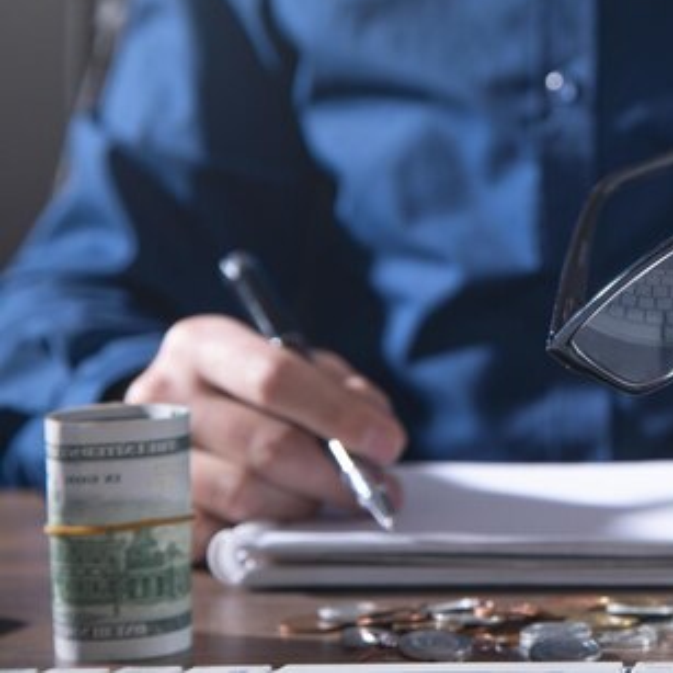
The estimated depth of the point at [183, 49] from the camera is 148.9 cm.
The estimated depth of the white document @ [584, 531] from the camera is 111.7 cm.
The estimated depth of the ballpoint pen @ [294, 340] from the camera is 122.4 cm.
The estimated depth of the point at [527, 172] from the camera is 142.3 cm.
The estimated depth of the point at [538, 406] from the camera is 143.6 cm.
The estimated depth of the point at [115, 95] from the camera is 151.0 cm.
